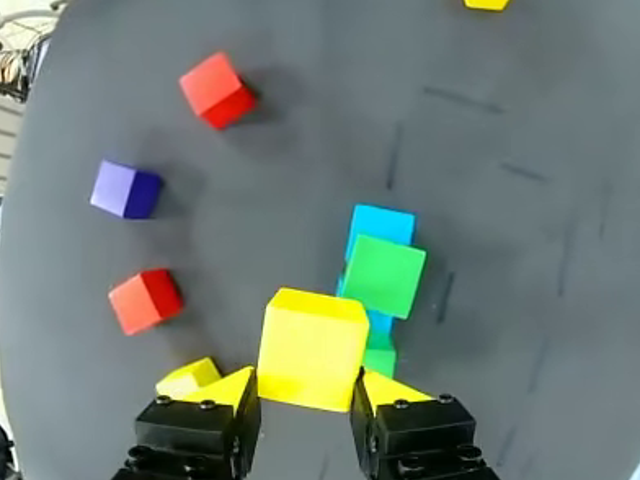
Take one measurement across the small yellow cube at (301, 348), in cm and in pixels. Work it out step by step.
Actual size ≈ 3.0 cm
Edge pixels: (261, 341), (362, 359)
Size in pixels = sqrt((362 - 261)^2 + (359 - 341)^2) = 103 px
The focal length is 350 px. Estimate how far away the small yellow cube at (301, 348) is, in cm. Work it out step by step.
Depth = focal length * actual size / size in pixels = 350 * 3.0 / 103 = 10.2 cm
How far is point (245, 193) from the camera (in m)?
0.202
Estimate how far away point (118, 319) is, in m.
0.214
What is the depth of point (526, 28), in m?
0.180
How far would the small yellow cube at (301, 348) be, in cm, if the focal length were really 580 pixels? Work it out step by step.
Depth = focal length * actual size / size in pixels = 580 * 3.0 / 103 = 16.9 cm
